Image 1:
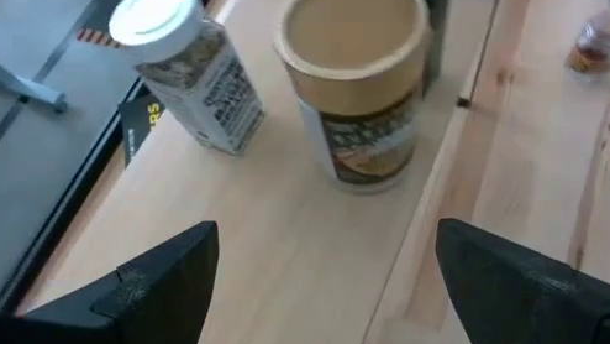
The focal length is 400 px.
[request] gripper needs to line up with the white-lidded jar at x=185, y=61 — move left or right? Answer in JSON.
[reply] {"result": "left"}
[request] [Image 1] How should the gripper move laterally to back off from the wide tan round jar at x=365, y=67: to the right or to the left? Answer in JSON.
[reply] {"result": "left"}
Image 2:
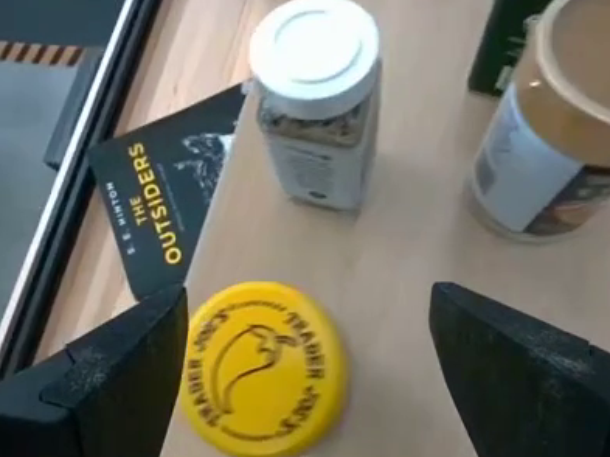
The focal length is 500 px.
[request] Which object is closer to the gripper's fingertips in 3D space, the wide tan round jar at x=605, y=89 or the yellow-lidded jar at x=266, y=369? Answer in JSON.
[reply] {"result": "yellow-lidded jar"}
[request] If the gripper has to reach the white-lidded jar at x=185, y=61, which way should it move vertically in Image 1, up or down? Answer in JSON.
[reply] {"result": "up"}
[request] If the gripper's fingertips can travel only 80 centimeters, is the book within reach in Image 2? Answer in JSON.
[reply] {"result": true}
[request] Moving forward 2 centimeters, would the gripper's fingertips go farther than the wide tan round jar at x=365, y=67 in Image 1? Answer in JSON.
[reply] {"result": false}
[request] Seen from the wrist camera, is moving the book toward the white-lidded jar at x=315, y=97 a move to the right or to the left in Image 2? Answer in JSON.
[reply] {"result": "right"}
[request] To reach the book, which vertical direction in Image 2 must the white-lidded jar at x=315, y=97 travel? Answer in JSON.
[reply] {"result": "down"}
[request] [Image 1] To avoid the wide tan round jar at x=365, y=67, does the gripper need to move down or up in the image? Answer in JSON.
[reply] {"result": "down"}
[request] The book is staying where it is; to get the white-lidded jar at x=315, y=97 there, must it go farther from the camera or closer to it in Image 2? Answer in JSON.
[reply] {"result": "farther"}
